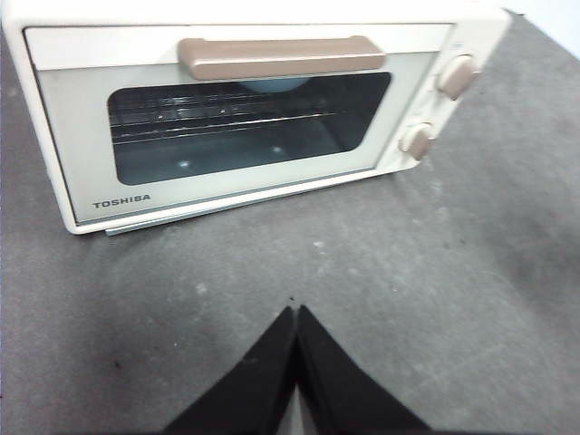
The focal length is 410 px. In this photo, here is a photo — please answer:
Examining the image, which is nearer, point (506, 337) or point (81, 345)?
point (81, 345)

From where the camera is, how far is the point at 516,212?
52.2 cm

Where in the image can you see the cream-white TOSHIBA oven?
[254,109]

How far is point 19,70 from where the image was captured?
21.5 cm

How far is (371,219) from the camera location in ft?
1.492

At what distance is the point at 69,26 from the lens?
20.7 centimetres

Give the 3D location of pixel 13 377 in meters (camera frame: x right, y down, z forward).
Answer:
(-0.194, 0.109, 0.281)

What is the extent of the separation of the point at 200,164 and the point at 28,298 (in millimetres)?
166

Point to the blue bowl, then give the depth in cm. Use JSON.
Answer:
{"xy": [272, 86], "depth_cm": 30.1}

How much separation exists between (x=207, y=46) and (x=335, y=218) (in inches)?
9.69

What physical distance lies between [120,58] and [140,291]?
188 mm

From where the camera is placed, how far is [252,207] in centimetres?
42.6

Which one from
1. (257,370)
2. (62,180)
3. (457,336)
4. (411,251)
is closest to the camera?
(257,370)

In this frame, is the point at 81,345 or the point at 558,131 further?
the point at 558,131

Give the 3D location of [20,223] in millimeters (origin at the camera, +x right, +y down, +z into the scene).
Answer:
(-237, 5, 354)

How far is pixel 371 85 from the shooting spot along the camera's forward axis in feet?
1.138

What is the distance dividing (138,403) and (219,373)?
0.194ft

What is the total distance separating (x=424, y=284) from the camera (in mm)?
416

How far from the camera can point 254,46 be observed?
0.825 ft
